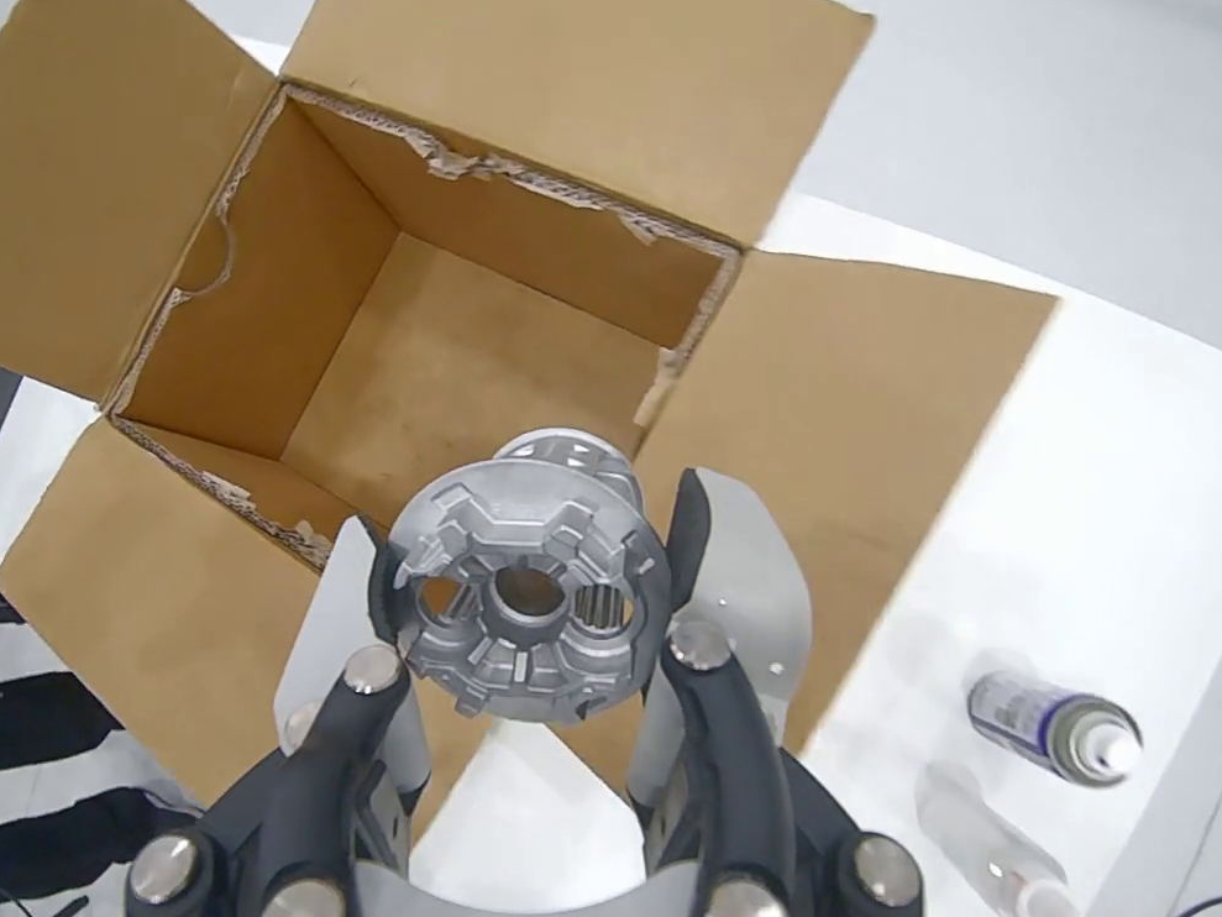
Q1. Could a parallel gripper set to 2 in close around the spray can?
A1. yes

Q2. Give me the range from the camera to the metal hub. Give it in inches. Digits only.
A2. 4.7

